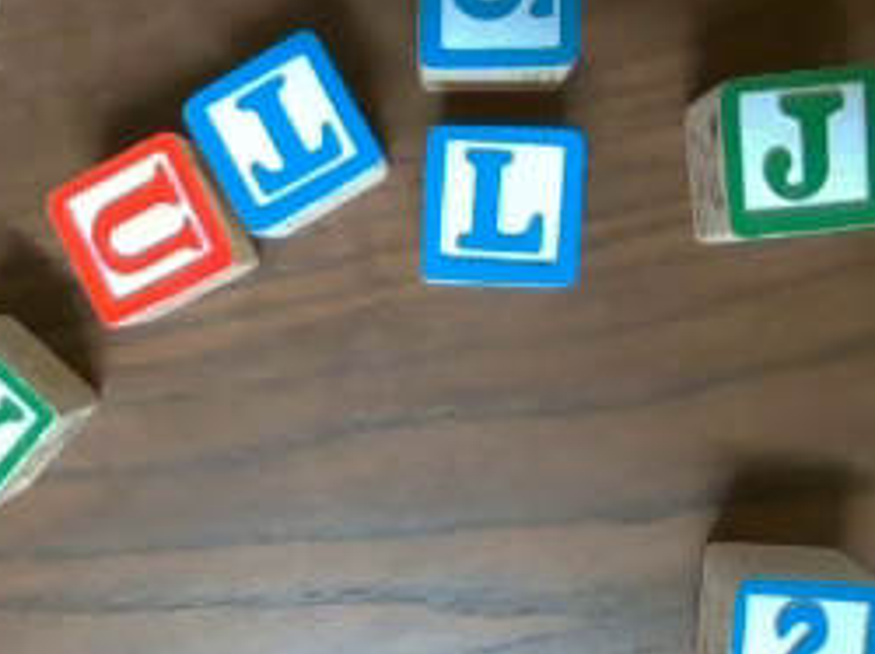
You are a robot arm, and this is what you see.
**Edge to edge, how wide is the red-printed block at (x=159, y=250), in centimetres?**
Maybe 3.2 centimetres.

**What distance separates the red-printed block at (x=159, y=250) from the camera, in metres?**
That's 0.225 metres.

